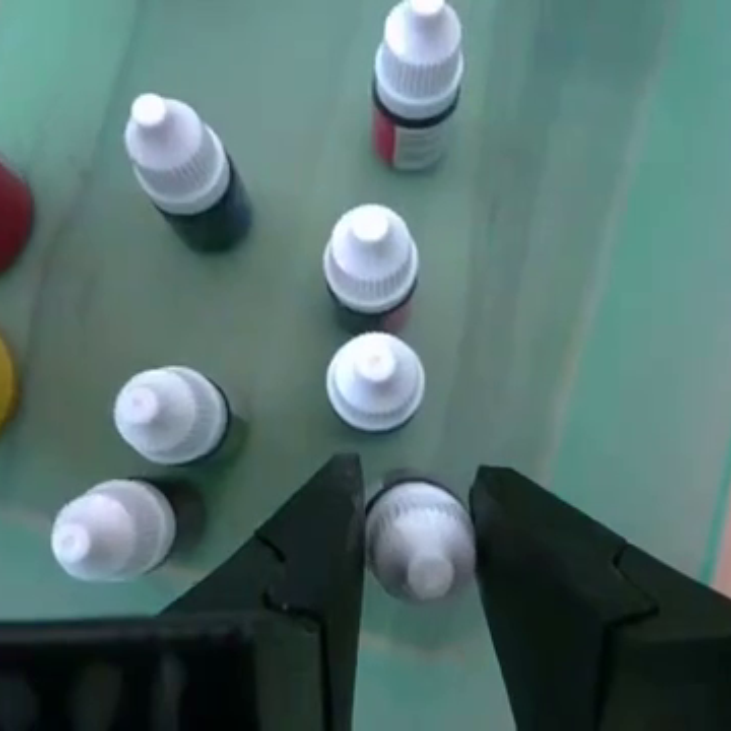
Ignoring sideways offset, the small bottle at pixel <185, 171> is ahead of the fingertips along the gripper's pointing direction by three centimetres.
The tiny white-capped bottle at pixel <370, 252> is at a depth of eleven centimetres.
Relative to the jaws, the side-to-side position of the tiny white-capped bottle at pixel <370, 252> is one centimetre left.
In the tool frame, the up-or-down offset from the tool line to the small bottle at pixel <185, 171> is five centimetres up.
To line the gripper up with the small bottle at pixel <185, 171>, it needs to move four centimetres left.
